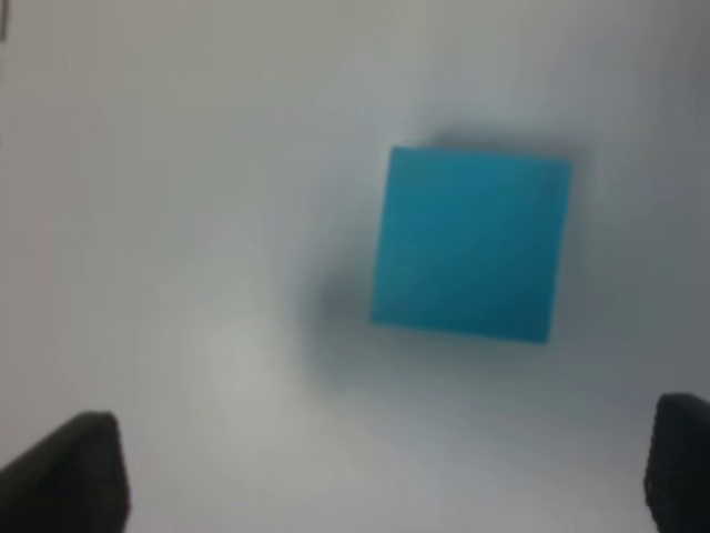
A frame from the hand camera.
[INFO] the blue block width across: 3.9 centimetres
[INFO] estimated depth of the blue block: 15.0 centimetres
